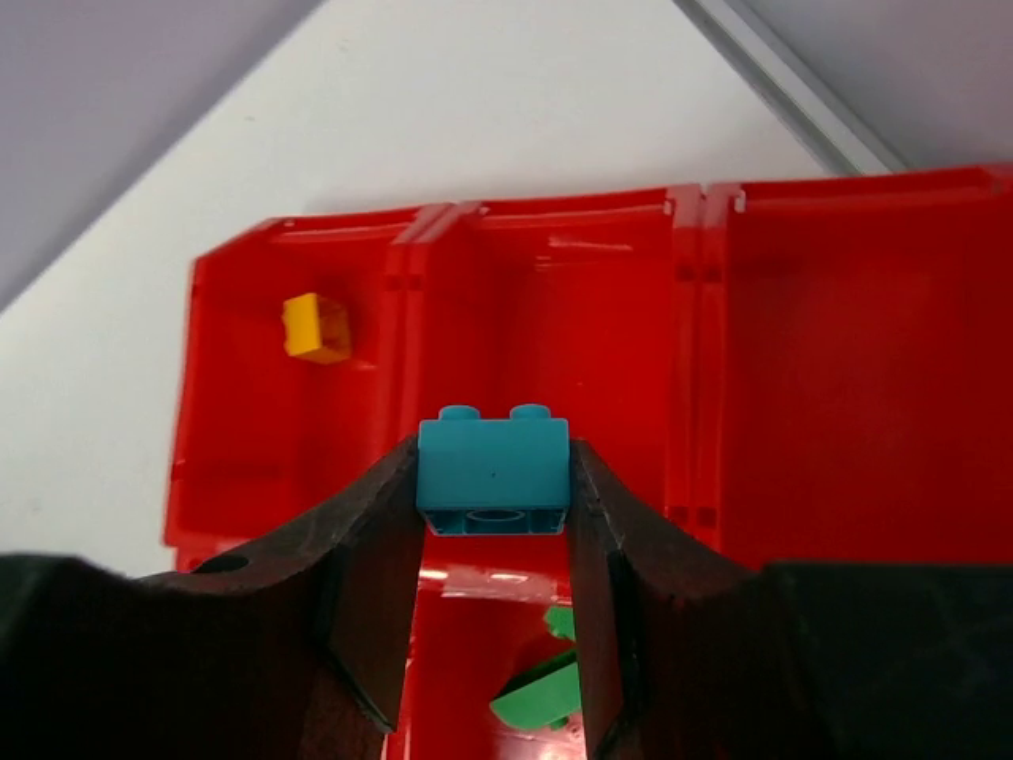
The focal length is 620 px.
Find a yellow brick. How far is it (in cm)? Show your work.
Position in the image: (317, 326)
Endpoints: (316, 295), (316, 363)
Size in pixels = 363 - 295 = 68 px
Real size ≈ 3.8 cm
Distance = focal length × real size / size in pixels = 620 × 3.8 / 68 = 34.6 cm
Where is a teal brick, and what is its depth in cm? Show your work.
Position in the image: (493, 469)
Endpoints: (418, 471), (570, 471)
Size in pixels = 570 - 418 = 152 px
Real size ≈ 3.1 cm
Distance = focal length × real size / size in pixels = 620 × 3.1 / 152 = 12.6 cm
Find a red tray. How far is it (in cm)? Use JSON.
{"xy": [556, 206], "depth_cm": 29.1}
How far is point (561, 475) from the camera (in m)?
0.123
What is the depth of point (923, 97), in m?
0.255
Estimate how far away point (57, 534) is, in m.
0.416
